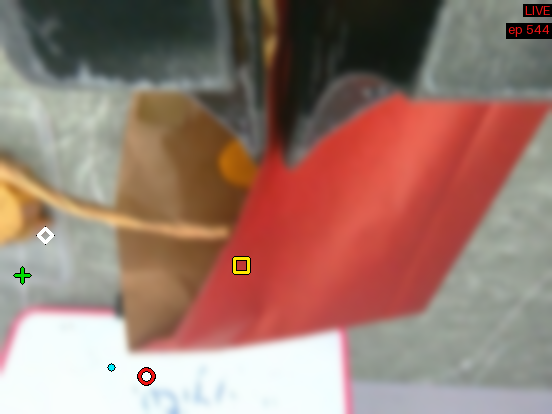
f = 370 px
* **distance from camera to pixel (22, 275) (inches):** 18.8
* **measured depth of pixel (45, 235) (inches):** 17.6
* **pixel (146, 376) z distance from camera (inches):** 16.8
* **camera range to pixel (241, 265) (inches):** 6.9
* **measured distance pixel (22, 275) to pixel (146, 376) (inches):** 8.7
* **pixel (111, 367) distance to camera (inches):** 17.0
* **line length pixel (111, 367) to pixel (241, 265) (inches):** 13.9
